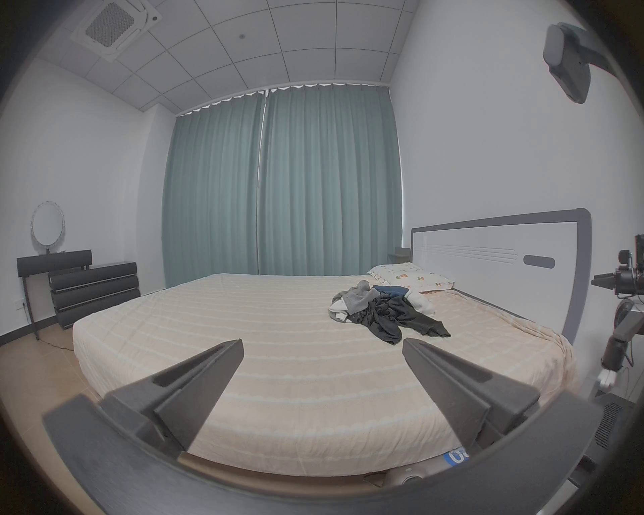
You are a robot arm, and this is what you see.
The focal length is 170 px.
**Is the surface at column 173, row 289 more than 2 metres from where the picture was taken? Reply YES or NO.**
NO

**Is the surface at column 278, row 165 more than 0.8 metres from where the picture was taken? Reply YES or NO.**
YES

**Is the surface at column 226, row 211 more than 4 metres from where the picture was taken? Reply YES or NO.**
NO

